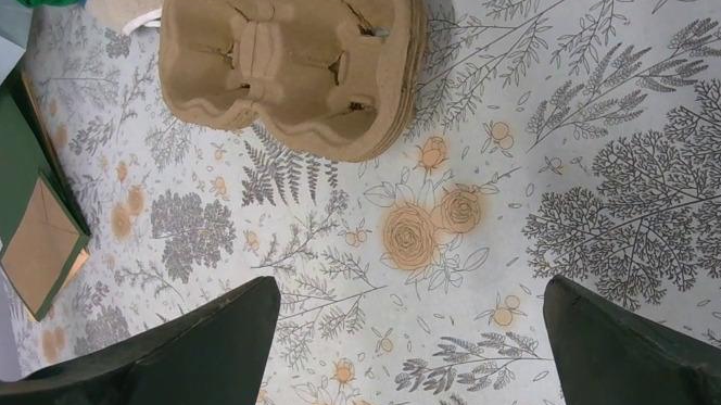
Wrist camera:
To be in line with the brown pulp cup tray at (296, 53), the fingertips should slide 2.7 inches to the left.
Along the gripper's pointing direction, the brown pulp cup tray lies ahead of the fingertips by 7.0 inches.
